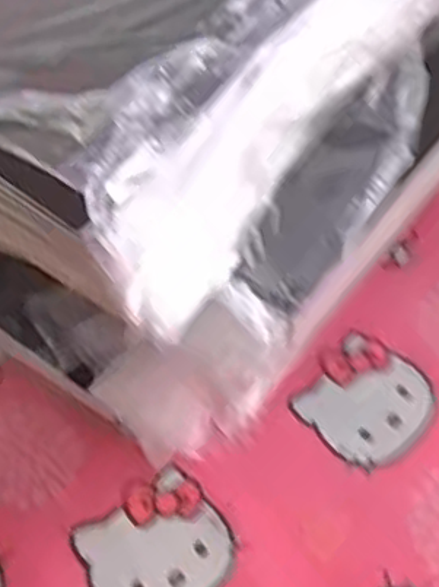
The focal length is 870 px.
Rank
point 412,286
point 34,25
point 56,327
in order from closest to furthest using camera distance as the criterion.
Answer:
point 34,25
point 56,327
point 412,286

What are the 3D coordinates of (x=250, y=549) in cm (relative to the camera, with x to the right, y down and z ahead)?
(1.6, 13.8, 50.1)

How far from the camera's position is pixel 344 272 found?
471 mm

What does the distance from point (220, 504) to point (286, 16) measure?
0.901 ft

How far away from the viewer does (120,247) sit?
36.7cm

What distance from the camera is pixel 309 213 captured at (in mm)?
447

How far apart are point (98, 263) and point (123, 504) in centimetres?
19.4

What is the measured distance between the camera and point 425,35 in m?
0.521

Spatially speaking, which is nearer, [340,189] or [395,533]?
[340,189]

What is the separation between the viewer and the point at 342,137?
486mm

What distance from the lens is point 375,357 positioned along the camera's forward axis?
0.570 meters

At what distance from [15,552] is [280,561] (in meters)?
0.145

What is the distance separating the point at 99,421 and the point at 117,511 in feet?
0.176

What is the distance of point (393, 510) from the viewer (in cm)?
50.9

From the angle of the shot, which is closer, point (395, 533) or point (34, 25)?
point (34, 25)

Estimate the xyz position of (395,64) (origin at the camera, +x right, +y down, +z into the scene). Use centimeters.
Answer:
(10.5, -13.5, 50.6)

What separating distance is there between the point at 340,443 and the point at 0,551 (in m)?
0.202

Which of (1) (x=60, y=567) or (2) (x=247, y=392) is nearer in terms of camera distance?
(2) (x=247, y=392)

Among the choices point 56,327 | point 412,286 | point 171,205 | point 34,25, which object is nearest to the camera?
point 171,205

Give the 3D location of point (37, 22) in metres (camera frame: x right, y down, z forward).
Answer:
(-0.097, -0.144, 0.444)

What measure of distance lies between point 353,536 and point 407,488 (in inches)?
1.69

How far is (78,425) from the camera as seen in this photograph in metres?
0.537

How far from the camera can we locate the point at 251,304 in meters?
0.424
